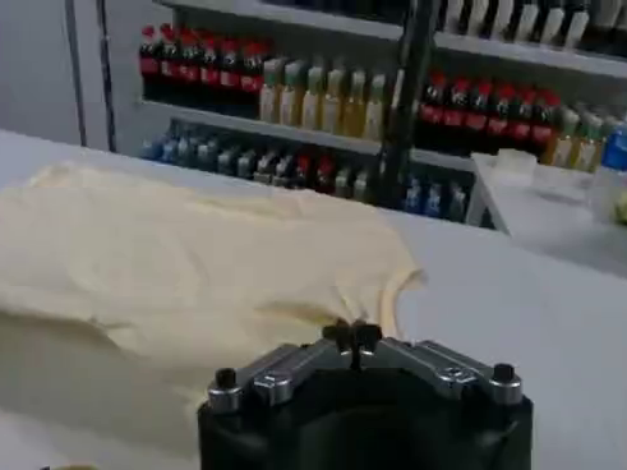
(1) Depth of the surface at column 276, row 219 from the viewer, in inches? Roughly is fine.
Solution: 25 inches, roughly.
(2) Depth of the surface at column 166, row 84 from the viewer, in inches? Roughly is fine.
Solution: 59 inches, roughly.
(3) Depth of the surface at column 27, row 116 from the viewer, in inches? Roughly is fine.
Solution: 91 inches, roughly.
